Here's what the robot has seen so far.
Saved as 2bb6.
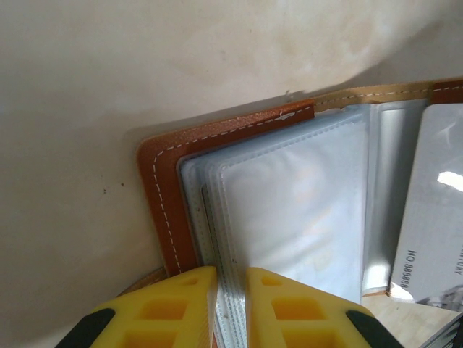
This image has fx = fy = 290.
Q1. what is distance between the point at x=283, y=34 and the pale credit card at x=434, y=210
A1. ~8.4 cm

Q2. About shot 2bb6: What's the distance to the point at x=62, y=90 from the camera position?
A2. ~6.2 cm

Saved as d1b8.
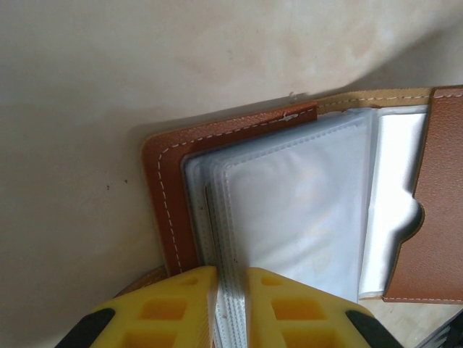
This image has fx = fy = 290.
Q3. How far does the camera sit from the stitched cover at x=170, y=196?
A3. ~7.7 cm

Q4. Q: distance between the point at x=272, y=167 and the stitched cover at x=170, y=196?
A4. ~2.9 cm

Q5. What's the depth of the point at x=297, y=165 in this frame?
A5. ~8.4 cm

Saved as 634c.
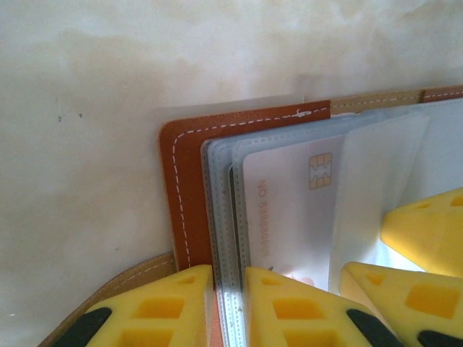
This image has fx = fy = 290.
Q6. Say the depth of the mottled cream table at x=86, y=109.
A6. ~7.0 cm

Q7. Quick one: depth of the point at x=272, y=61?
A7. ~8.6 cm

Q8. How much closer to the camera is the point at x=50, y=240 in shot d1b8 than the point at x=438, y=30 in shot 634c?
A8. 4.0 cm

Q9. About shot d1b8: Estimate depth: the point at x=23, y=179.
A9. ~6.4 cm

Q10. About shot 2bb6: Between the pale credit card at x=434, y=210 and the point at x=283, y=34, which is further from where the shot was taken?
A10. The pale credit card at x=434, y=210

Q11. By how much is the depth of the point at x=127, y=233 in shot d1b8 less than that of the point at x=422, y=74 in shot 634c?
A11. 3.4 cm

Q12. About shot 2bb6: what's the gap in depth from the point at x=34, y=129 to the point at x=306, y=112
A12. ~2.7 cm

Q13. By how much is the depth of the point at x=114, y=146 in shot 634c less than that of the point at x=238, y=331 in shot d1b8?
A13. 2.6 cm

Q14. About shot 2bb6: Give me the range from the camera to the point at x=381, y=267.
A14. ~12.8 cm

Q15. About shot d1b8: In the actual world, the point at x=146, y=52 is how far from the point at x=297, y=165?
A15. ~5.1 cm

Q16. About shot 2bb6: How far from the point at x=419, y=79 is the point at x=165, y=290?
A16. ~12.6 cm

